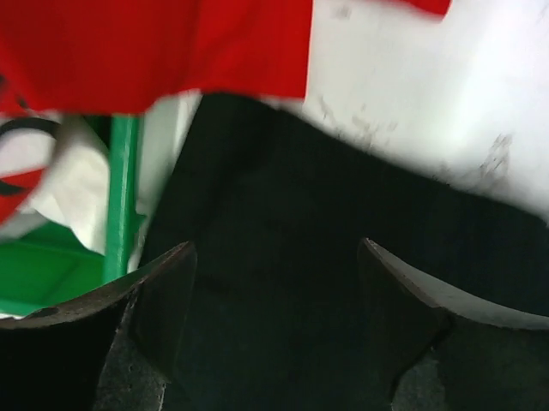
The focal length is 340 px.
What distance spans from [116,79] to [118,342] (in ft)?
0.408

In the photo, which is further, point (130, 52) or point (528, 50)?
point (528, 50)

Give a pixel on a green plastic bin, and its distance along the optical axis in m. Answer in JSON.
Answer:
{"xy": [120, 197], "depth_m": 0.189}

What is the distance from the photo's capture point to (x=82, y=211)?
20.4cm

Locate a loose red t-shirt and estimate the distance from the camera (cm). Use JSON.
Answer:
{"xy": [154, 51], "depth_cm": 16.3}

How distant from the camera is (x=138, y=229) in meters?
0.234

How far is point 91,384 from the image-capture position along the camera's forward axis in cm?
6.7

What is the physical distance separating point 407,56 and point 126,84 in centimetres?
17.8

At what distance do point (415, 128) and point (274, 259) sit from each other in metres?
0.144

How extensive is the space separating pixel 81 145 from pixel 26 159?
0.092 feet

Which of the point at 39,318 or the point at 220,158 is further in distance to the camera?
the point at 220,158

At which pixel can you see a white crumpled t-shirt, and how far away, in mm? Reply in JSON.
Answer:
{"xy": [77, 180], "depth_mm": 194}

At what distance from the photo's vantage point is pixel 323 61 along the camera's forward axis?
0.224 meters

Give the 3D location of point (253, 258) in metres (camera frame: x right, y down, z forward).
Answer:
(-0.020, 0.040, 0.264)

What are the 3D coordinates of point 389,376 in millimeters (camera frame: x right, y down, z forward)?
(35, 55, 107)

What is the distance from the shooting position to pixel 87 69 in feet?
0.475

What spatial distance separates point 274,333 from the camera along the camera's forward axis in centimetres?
29.2

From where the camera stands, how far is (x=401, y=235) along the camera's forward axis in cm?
26.5

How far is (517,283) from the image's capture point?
0.283 m

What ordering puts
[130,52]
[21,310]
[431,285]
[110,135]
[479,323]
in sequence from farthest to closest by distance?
[21,310], [110,135], [130,52], [431,285], [479,323]
